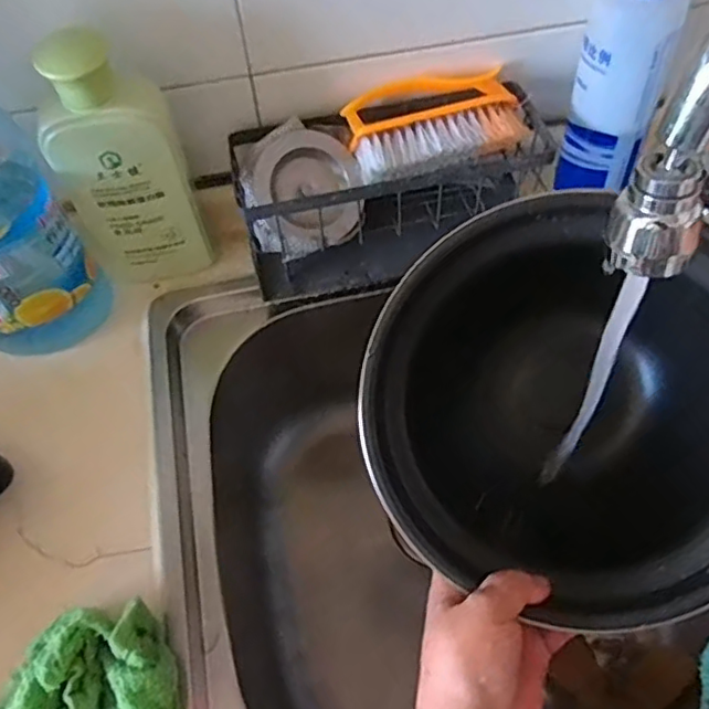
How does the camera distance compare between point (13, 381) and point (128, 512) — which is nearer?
point (128, 512)

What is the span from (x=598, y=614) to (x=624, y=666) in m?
0.24

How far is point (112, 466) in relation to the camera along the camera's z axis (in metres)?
0.49

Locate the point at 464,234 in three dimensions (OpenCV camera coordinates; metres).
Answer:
(0.062, -0.068, 0.367)

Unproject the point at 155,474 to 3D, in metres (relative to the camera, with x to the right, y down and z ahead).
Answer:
(-0.144, 0.087, 0.472)

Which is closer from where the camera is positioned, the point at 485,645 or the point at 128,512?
the point at 485,645

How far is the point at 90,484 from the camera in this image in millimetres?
479

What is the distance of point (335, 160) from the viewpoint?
0.50 m

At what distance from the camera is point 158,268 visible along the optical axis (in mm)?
543

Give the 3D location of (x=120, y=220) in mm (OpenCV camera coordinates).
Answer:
(-174, -100, 485)

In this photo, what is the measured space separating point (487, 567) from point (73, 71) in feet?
1.26

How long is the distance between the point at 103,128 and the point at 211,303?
0.541 feet

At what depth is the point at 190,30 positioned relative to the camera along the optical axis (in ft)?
1.52

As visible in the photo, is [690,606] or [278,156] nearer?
[690,606]

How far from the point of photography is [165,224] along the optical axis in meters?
0.50

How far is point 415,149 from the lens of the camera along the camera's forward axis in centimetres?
47.9

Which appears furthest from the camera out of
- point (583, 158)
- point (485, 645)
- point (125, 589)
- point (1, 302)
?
point (583, 158)

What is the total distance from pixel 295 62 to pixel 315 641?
493 mm

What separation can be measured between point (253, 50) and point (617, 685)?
57.2 cm

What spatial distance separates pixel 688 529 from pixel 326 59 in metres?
0.42

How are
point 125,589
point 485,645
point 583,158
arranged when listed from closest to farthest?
point 485,645
point 125,589
point 583,158

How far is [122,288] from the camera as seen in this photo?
0.55 meters

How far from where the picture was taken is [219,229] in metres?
0.56
